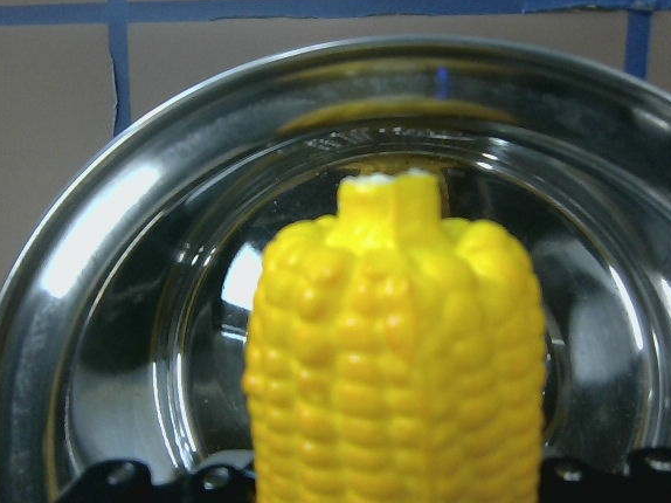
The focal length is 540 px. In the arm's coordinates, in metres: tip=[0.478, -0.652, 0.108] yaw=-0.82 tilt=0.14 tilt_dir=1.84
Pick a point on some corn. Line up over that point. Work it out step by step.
Corn: pixel (395, 373)
Where the gripper would land: (385, 331)
Offset right in the picture: about 0.008 m
Offset up in the picture: about 0.035 m (measured in the arm's xy plane; from this camera angle, the point appears below the landing spot)
Picture right, in the arm's axes = (cos(yaw), sin(yaw)) = (cos(-0.82), sin(-0.82)) = (0.682, -0.731)
Picture up, in the arm's axes = (-sin(yaw), cos(yaw)) = (0.731, 0.682)
Move = offset right * picture right + offset up * picture up = 0.008 * (0.682, -0.731) + 0.035 * (0.731, 0.682) = (0.031, 0.018) m
Goal = tip + move = (0.478, -0.652) + (0.031, 0.018) = (0.509, -0.634) m
Length of the move = sqrt(0.031^2 + 0.018^2) = 0.036 m
Already lined up (within 0.02 m)? 0.036 >= 0.02, so no
